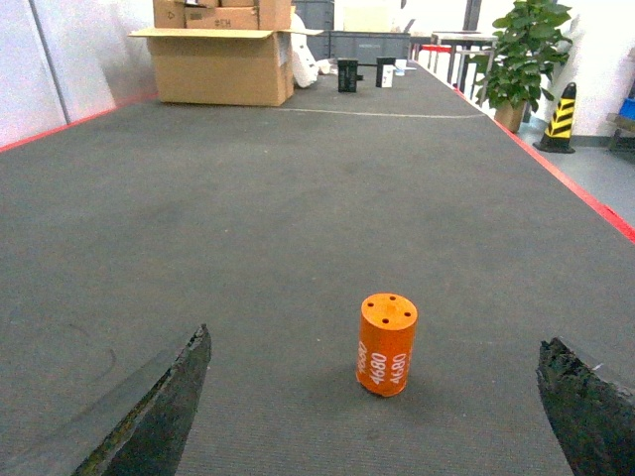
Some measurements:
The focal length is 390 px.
* **end effector lateral offset to the orange cap:** Right 3.6 centimetres
* **the orange cap forward separation from the gripper tips along the gripper's axis:** 15.2 centimetres
